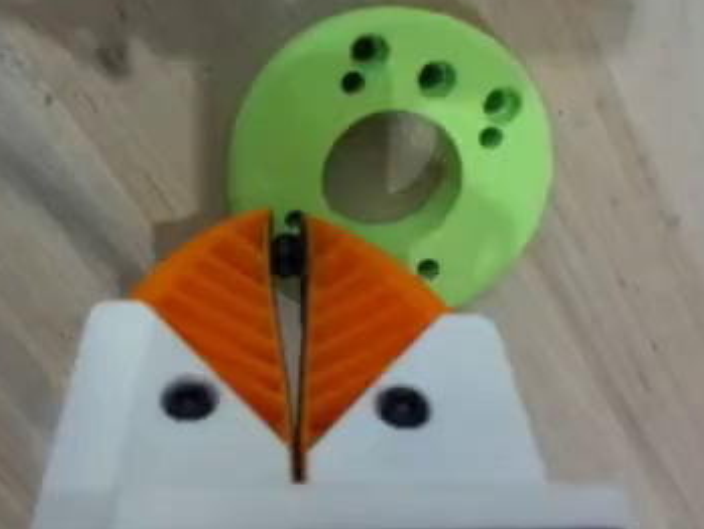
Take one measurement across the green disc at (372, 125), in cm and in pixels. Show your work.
Physical span ≈ 8.4 cm
Endpoints: (259, 75), (545, 203)
Span in the image = √((545 - 259)² + (203 - 75)²) = 313 px
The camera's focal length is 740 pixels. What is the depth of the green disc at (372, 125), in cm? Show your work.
Depth = focal length × physical span / span in the image = 740 × 8.4 / 313 = 19.9 cm
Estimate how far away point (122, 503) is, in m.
0.118
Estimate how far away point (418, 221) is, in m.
0.214
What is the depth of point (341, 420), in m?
0.136
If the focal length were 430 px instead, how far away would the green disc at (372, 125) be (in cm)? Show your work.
Depth = focal length × physical span / span in the image = 430 × 8.4 / 313 = 11.5 cm
